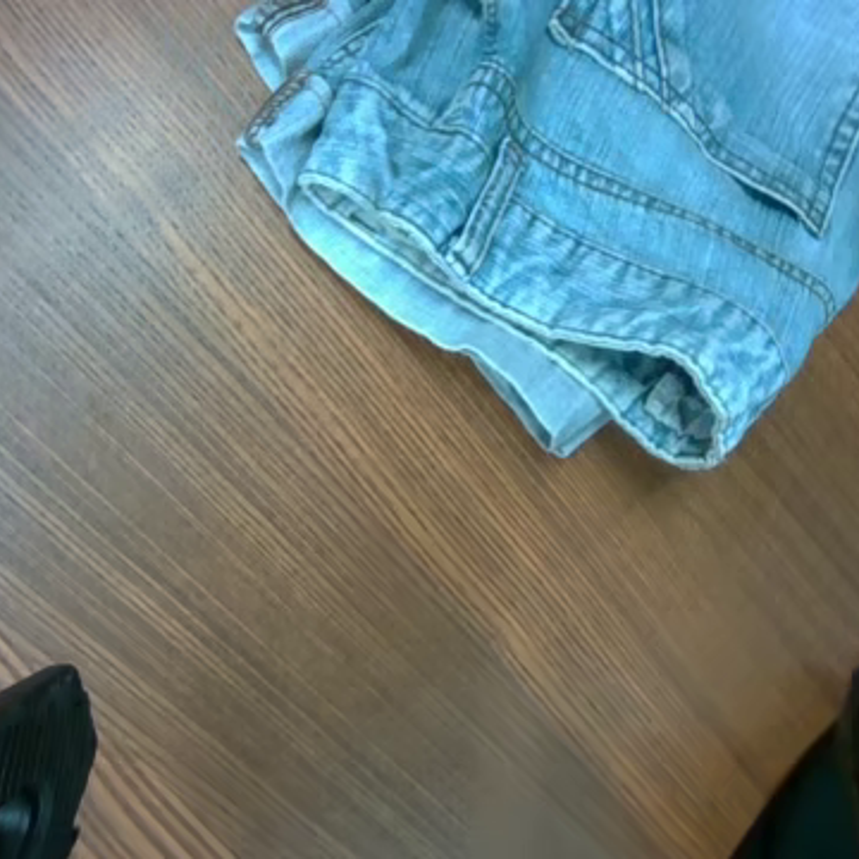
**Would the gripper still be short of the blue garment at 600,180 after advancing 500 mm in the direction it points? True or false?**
false

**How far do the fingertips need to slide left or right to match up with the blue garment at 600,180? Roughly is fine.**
It's 5 cm right.

